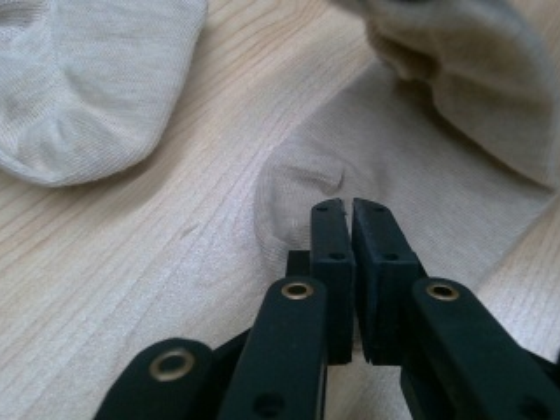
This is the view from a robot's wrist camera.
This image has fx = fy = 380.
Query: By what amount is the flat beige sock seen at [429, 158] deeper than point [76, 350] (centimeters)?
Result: Estimated 2.5 cm.
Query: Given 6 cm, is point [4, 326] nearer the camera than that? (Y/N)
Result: N
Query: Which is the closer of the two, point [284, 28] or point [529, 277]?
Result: That's point [529, 277].
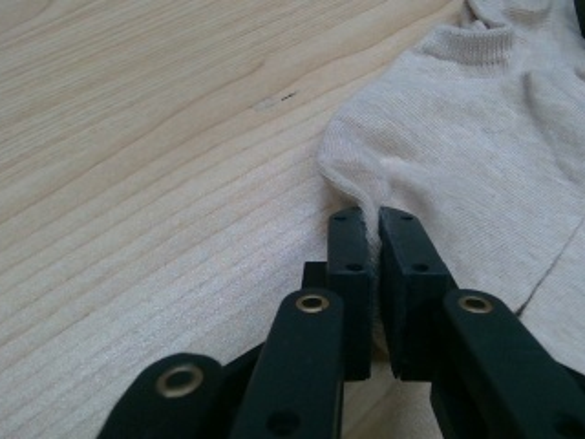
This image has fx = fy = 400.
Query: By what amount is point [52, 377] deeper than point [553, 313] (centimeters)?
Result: Estimated 2.1 cm.
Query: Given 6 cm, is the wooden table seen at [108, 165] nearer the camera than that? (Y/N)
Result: N
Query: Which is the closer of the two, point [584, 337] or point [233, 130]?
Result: That's point [584, 337].
